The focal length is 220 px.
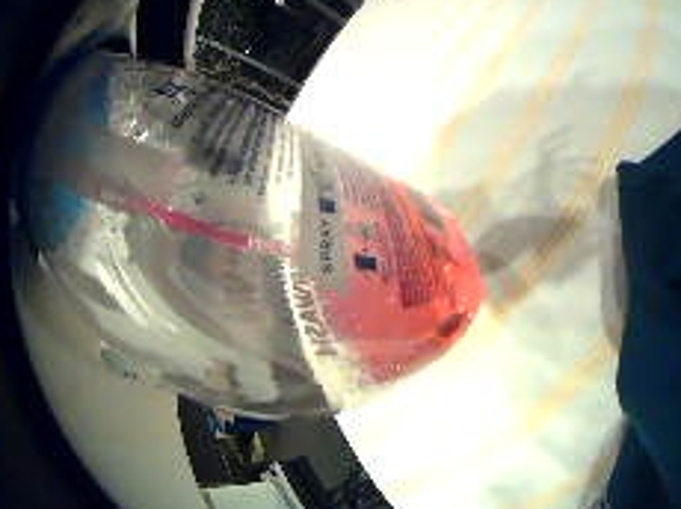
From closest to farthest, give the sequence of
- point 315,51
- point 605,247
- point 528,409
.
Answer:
point 605,247 < point 528,409 < point 315,51

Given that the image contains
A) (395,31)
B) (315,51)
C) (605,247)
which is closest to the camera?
(605,247)

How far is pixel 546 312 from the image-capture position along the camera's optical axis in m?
0.090

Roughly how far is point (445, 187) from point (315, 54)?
3.315m

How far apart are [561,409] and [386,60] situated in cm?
49.0

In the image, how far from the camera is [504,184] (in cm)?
12.0

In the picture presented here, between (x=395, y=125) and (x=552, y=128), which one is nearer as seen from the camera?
(x=552, y=128)

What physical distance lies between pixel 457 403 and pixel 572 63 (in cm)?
28.4

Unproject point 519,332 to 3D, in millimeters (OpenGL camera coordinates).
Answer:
(103, -52, -103)

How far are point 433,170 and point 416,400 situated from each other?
0.659ft

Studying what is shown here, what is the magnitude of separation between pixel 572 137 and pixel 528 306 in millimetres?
117

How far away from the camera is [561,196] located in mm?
87

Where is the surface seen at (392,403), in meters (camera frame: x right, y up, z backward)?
(0.037, -0.137, -0.181)

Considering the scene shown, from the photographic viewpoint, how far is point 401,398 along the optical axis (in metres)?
0.174

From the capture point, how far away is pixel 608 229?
0.202 feet

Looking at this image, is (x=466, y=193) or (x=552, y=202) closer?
(x=552, y=202)

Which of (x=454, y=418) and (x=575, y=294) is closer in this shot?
(x=575, y=294)

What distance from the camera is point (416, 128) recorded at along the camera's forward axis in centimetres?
20.5

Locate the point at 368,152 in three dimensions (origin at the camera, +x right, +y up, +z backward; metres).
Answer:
(0.031, 0.131, -0.272)

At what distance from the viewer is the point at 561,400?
0.073 m

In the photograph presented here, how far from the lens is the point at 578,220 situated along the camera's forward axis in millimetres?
77

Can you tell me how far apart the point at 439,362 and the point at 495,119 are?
0.199 metres

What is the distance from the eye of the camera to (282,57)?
2.266 m
